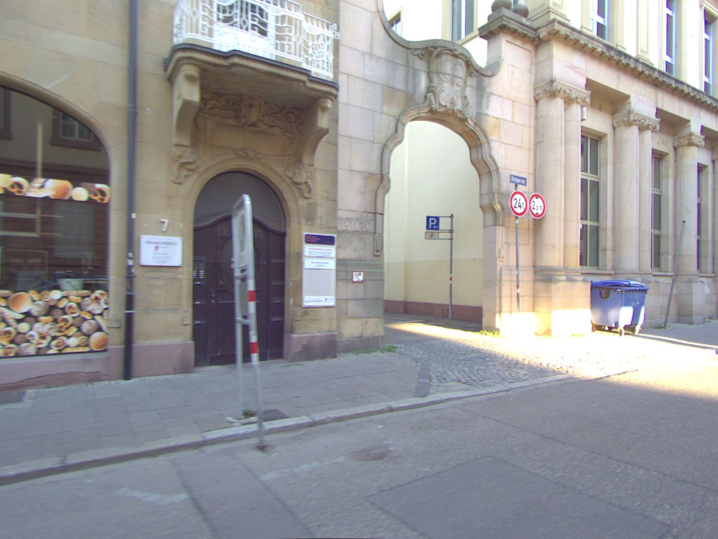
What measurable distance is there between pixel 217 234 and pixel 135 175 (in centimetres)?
146

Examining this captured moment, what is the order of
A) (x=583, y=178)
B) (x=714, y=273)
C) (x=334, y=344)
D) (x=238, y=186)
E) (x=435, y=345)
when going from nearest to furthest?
(x=334, y=344) < (x=435, y=345) < (x=238, y=186) < (x=583, y=178) < (x=714, y=273)

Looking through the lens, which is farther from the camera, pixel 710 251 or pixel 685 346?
pixel 710 251

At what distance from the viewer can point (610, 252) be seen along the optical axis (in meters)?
13.4

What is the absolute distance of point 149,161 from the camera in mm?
6009

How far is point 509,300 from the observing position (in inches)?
424

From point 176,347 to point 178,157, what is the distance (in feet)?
8.50

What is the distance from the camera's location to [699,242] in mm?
17139

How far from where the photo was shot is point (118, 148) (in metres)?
5.85

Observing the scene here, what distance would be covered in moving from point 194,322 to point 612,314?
10.3 m

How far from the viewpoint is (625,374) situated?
744 centimetres

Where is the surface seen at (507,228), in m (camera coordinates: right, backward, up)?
(3.60, -10.97, 0.96)

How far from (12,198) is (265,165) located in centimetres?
348

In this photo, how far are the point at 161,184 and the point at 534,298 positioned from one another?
350 inches

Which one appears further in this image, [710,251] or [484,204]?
[710,251]

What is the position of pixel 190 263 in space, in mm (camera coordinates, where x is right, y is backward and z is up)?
(-2577, -6598, 80)

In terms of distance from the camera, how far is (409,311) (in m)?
15.1

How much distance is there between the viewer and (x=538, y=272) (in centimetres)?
1108

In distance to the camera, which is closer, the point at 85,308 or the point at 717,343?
the point at 85,308

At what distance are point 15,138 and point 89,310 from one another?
4.20 meters

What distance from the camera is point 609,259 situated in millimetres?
13457

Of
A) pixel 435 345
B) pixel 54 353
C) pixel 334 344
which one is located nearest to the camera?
pixel 54 353

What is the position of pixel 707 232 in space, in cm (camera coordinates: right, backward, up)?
(1295, -1722, 130)
